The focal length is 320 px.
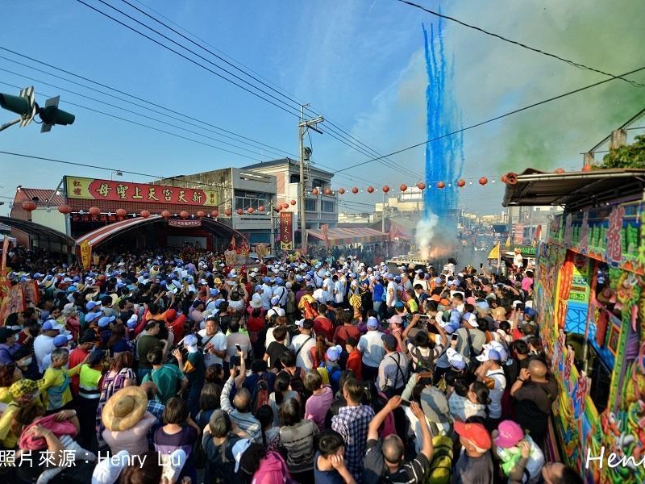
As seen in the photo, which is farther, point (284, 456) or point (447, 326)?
point (447, 326)

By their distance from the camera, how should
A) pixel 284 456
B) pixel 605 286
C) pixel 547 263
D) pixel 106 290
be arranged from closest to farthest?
1. pixel 284 456
2. pixel 605 286
3. pixel 547 263
4. pixel 106 290

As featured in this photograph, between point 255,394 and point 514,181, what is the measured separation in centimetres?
384

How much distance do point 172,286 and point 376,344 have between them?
20.9 feet

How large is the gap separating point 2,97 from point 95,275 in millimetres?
7616

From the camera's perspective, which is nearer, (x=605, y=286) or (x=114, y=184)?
(x=605, y=286)

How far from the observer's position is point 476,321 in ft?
17.1

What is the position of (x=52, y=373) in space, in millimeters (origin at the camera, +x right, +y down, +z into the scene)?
(-3150, 1530, 3592)

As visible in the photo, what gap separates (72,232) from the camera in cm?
1968

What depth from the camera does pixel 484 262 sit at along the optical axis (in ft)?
116

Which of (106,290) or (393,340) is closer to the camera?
(393,340)

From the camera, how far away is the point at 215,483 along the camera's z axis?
2.80 metres

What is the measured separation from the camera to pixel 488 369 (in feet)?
12.6

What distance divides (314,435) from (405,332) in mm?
2840

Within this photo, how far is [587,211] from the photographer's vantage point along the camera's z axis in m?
3.89

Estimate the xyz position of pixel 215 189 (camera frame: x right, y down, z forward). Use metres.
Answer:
(-9.24, -4.54, 26.96)

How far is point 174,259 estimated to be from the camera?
54.6 ft

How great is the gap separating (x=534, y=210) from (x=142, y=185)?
75543 millimetres

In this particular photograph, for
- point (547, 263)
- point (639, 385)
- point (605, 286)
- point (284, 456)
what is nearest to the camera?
point (639, 385)

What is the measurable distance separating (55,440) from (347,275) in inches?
327

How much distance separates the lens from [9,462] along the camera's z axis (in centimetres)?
280

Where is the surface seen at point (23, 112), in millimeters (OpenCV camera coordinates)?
(-5102, -2206, 5239)

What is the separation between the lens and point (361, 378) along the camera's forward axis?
16.0 ft
